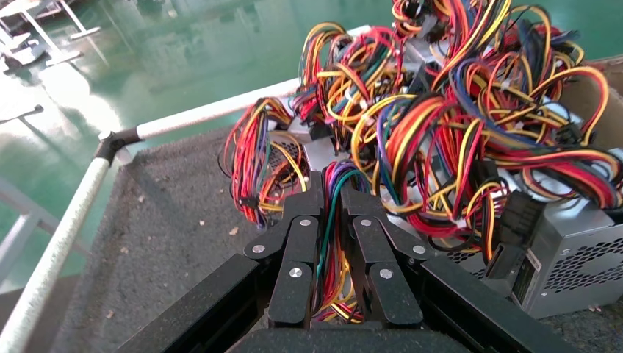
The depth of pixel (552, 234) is 9.5in.
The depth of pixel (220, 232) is 19.2in.
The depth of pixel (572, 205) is 9.4in.
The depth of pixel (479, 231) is 8.9in.
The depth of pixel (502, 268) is 8.8in.
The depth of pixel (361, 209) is 5.2in.
